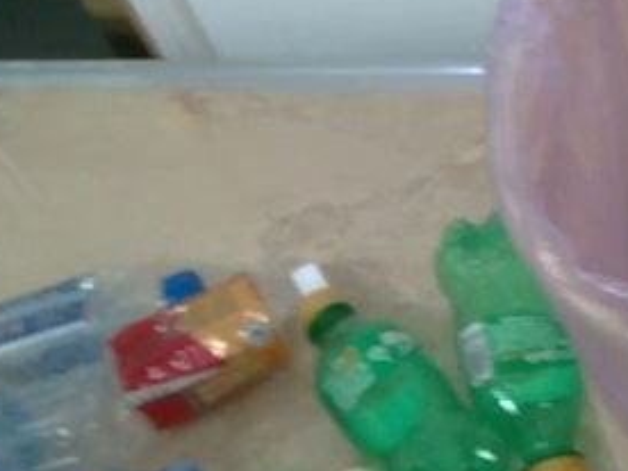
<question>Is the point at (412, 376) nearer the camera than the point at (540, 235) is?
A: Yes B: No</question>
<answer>B</answer>
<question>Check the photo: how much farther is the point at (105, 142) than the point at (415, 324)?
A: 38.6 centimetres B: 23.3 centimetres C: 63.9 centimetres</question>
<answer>B</answer>
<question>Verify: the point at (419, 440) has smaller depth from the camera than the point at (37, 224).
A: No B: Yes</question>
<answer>B</answer>
